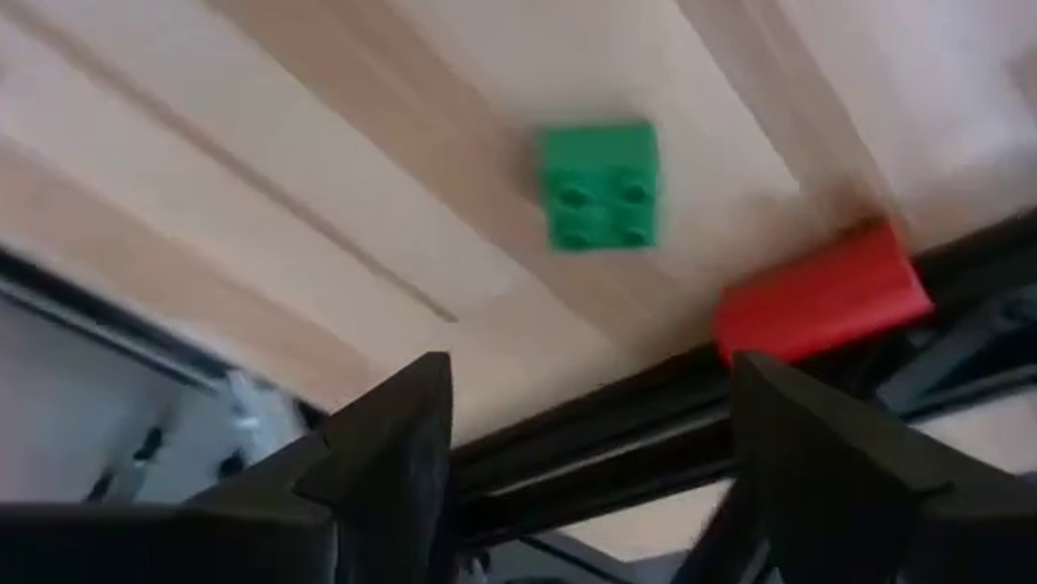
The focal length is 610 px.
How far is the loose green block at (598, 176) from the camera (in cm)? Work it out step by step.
Physical size ≈ 3.7 cm
Opposite edges: (596, 122), (602, 249)
Size in the image = √((602 - 596)² + (249 - 122)²) = 127 px
Distance = focal length · physical size / size in the image = 610 · 3.7 / 127 = 17.8 cm
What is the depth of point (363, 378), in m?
0.273
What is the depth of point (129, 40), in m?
0.162
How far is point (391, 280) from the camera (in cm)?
22.6
